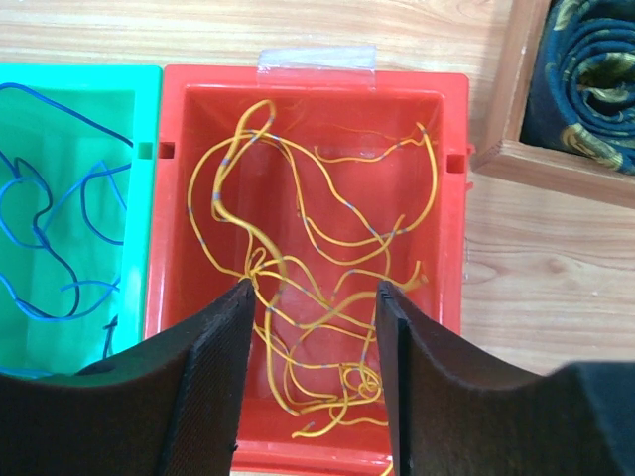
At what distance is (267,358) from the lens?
0.769ft

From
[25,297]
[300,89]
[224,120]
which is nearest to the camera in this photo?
[300,89]

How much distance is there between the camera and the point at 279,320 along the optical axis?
23.6 cm

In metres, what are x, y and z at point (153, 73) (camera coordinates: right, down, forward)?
(-0.065, -0.065, 0.171)

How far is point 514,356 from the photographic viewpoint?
0.737 feet

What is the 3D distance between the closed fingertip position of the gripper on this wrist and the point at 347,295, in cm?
8.6

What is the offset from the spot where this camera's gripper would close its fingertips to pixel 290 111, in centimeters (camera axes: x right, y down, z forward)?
(-1.1, -7.2, 3.0)

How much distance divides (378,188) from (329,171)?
29 mm

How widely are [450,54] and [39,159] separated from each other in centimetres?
24.3

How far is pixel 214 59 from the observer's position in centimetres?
25.2

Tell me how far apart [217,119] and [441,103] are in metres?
0.093

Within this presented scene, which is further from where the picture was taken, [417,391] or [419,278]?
[419,278]

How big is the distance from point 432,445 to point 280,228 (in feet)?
0.588

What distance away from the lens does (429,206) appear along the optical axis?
0.163 metres

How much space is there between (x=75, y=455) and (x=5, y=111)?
20.8cm

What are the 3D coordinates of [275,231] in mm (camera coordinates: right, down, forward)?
(-23, -4, 239)

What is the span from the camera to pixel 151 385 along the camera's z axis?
0.214ft

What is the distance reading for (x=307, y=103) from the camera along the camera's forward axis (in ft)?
0.567

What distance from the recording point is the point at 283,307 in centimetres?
23.6

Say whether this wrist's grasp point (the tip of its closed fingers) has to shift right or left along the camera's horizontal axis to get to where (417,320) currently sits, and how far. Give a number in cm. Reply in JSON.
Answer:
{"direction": "right", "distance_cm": 2.5}

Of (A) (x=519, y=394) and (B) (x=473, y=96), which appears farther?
(B) (x=473, y=96)

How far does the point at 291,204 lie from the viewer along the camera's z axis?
0.239m

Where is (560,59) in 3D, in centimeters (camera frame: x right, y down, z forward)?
(10.2, -7.5, 17.3)

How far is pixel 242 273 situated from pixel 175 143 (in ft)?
0.288

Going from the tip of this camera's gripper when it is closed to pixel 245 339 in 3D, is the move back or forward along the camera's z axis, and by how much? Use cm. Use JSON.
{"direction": "back", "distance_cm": 1.8}

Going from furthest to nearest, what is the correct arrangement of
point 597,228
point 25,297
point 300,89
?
1. point 25,297
2. point 597,228
3. point 300,89
